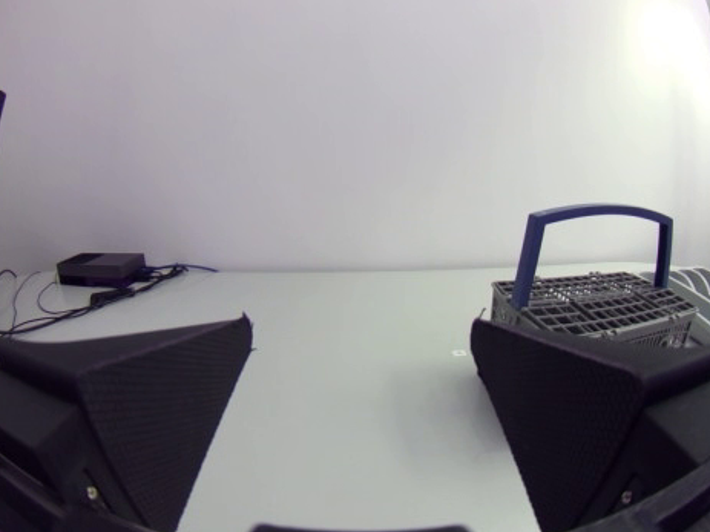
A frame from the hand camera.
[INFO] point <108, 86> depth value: 669 mm.
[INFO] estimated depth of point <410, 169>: 756 mm.
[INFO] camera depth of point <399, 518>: 214 mm.
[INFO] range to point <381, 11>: 643 mm.
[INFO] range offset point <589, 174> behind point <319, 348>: 280 mm.
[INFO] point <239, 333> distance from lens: 98 mm.
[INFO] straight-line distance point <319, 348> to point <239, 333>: 389 mm.
